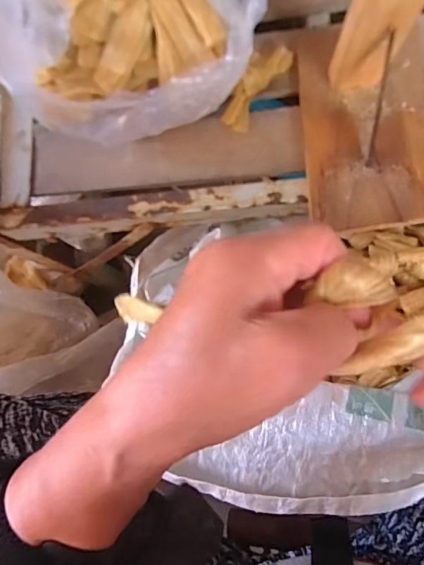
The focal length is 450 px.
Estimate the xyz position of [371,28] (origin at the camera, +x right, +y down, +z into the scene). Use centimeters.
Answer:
(10.3, -16.3, 28.5)

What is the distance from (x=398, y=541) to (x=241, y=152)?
354mm

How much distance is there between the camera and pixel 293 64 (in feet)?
1.26

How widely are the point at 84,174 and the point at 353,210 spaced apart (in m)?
0.24

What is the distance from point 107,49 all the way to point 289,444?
0.34 meters

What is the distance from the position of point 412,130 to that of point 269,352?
0.29 m

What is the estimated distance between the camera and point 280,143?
1.253ft

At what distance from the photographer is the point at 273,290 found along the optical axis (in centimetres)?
16.1

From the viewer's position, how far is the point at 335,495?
1.099 feet

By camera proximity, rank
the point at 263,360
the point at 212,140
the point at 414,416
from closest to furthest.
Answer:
the point at 263,360, the point at 414,416, the point at 212,140

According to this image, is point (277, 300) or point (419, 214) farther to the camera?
point (419, 214)

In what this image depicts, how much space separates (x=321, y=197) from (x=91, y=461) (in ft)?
0.89

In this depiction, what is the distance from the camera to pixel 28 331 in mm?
567

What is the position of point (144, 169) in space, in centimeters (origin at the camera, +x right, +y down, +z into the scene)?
(-6.0, -10.1, 40.6)

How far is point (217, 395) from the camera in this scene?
0.485 feet

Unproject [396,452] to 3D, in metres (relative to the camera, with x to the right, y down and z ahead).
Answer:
(0.133, 0.122, 0.313)

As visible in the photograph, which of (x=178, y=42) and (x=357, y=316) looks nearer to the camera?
(x=357, y=316)

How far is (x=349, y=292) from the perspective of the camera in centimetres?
17.5

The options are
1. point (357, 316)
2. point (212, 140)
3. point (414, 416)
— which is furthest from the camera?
point (212, 140)

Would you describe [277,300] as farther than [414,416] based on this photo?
No

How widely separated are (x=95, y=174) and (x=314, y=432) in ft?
0.96

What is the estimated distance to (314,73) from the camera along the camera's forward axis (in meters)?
0.37

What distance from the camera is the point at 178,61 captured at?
1.178 feet
